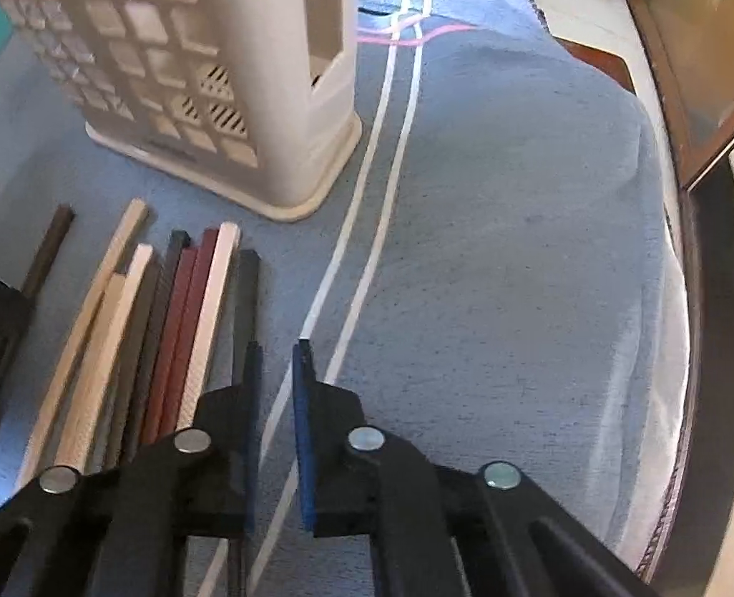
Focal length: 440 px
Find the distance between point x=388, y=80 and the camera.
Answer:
The depth is 20.1 centimeters.
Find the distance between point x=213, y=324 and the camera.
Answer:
The depth is 14.5 centimeters.
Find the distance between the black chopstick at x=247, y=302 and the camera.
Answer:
The depth is 15.2 centimeters.
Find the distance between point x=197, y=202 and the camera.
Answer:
The depth is 16.8 centimeters.
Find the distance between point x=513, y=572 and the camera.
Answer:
The depth is 5.3 centimeters.
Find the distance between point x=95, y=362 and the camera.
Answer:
The depth is 13.4 centimeters.
